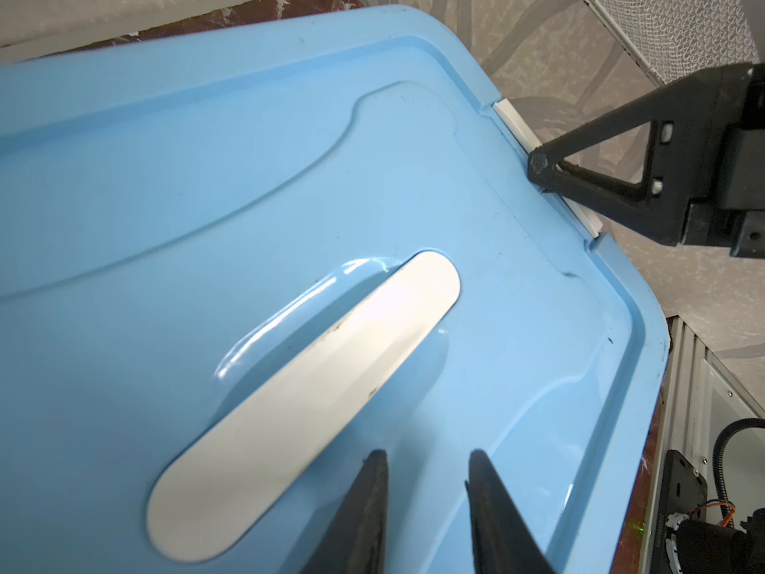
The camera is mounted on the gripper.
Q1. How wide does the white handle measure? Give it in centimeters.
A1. Around 2.4 cm, I'd say.

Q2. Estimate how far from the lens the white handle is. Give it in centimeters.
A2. The depth is 8.0 cm.

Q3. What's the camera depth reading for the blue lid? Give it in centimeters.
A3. That's 10.2 cm.

